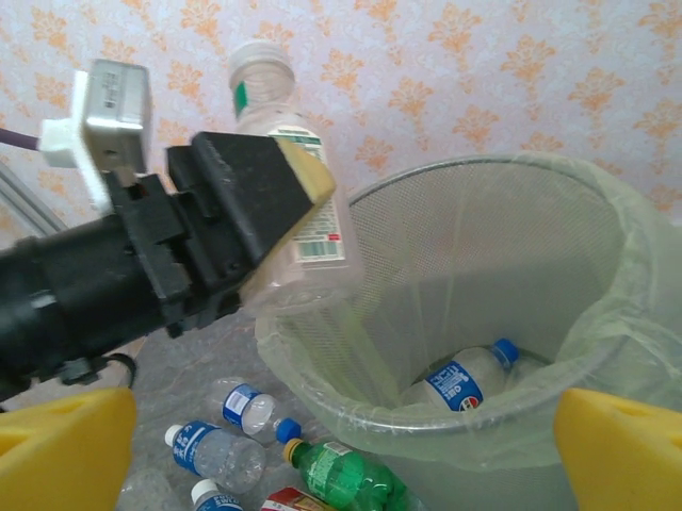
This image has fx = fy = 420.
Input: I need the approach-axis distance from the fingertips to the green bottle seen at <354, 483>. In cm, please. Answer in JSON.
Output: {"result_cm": 21.3}
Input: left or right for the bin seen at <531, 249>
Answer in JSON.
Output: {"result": "right"}
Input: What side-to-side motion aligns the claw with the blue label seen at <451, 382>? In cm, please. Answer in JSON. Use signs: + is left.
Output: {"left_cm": -11.9}
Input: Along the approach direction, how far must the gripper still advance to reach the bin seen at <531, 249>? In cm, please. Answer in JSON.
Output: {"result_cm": 28.4}
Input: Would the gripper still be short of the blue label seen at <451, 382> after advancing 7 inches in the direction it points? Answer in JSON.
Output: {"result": true}
